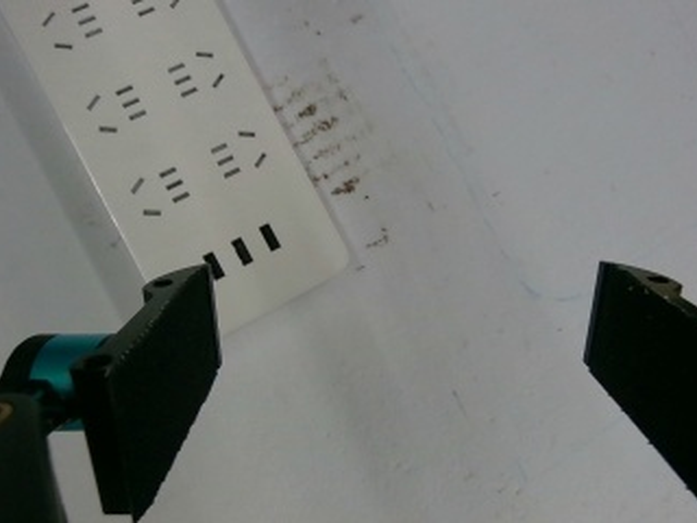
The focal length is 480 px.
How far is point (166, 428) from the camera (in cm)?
7.8
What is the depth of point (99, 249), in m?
0.23
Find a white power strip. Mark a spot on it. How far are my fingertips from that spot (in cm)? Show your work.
Where the fingertips would meet: pixel (389, 288), depth ≈ 11.2 cm
White power strip: pixel (142, 70), depth ≈ 21.3 cm
Forward = object depth - fingertip depth = 21.3 - 11.2 = 10.1 cm
Right of the fingertips ≈ -10.3 cm
Down from the fingertips ≈ -9.2 cm
Distance = sqrt(forward^2 + right^2 + down^2) = sqrt(10.1^2 + (-10.3)^2 + (-9.2)^2) = 17.1 cm
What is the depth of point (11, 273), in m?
0.22
